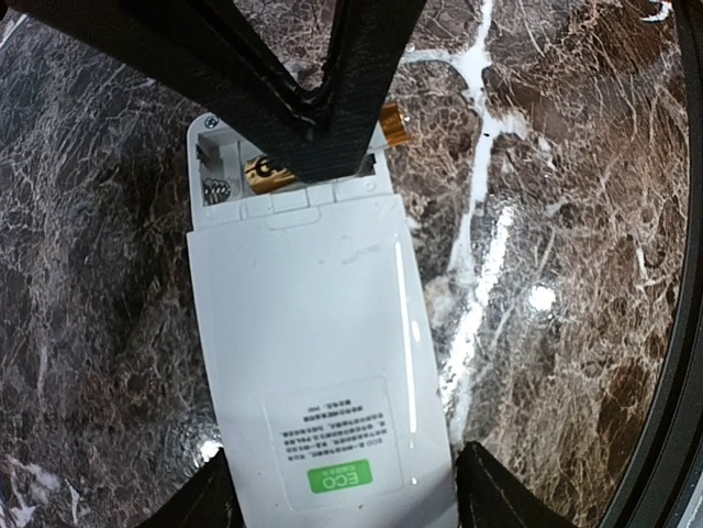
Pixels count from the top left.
[INFO] pixel x=602, y=453 depth from viewpoint: 10 cm.
[INFO] pixel x=23, y=361 depth estimate: 10 cm.
[INFO] camera range to pixel x=589, y=510: 10 cm.
[INFO] pixel x=89, y=237 camera depth: 10 cm.
[INFO] pixel x=23, y=361 → pixel x=589, y=510 length: 21 cm.
[INFO] pixel x=524, y=74 camera depth: 12 cm.
[INFO] depth reading for pixel x=461, y=439: 10 cm.
